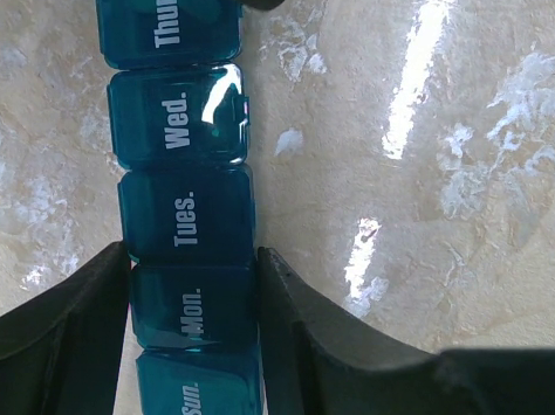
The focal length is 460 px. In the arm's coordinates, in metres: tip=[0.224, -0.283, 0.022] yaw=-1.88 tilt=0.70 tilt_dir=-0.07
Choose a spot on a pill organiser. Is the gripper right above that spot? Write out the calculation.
Pill organiser: pixel (184, 115)
Spot straight below the gripper: (194, 255)
Error right in the image ≈ 0.001 m
Error up in the image ≈ 0.046 m
Image right, in the arm's axes = (cos(yaw), sin(yaw)) = (cos(-1.88), sin(-1.88)) = (-0.304, -0.953)
Image up, in the arm's axes = (-sin(yaw), cos(yaw)) = (0.953, -0.304)
Move = error right · image right + error up · image up = 0.001 · (-0.304, -0.953) + 0.046 · (0.953, -0.304) = (0.044, -0.015) m
Goal = tip + move = (0.224, -0.283) + (0.044, -0.015) = (0.268, -0.298) m
Length of the move = √(0.044² + (-0.015)²) = 0.046 m
Lined up (within 0.02 m)? 0.046 ≥ 0.02, so no
